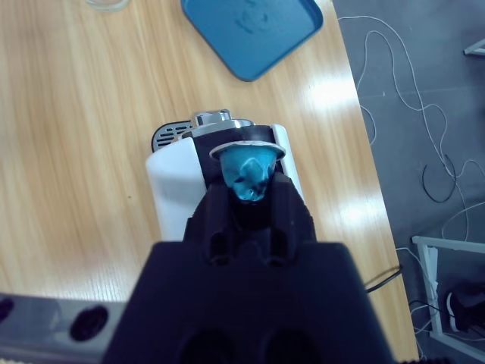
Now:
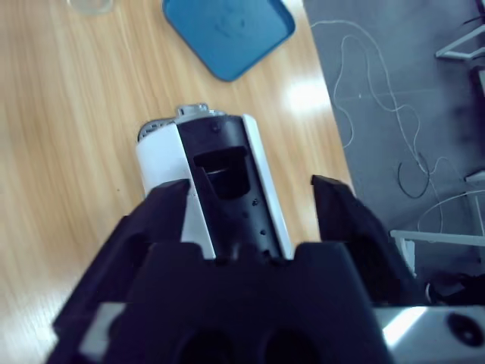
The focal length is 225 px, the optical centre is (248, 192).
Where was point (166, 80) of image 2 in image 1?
[183, 79]
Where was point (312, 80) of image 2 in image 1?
[340, 77]
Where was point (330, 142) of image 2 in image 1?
[357, 146]
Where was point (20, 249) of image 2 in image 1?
[28, 258]
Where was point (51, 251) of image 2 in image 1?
[60, 261]
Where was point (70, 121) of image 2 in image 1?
[81, 124]
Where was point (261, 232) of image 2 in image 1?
hidden
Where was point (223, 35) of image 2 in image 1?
[244, 30]
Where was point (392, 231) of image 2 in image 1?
[414, 237]
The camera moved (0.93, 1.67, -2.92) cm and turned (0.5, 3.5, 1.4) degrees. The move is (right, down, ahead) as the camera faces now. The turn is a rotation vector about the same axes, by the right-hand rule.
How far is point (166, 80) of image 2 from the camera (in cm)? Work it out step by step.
In image 1: (183, 79)
Lens distortion: small
Corrected for the turn = (183, 79) rotated by (-0.5, -3.5, -1.4) degrees = (165, 81)
Shift in x = 165 - 166 = -1 px, too small to triangulate
Depth by eye ≈ 36.1 cm
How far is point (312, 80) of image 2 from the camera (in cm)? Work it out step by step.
In image 1: (340, 77)
Lens distortion: small
Corrected for the turn = (340, 77) rotated by (-0.5, -3.5, -1.4) degrees = (321, 80)
Shift in x = 321 - 312 = 9 px, too small to triangulate
Depth by eye ≈ 48.7 cm
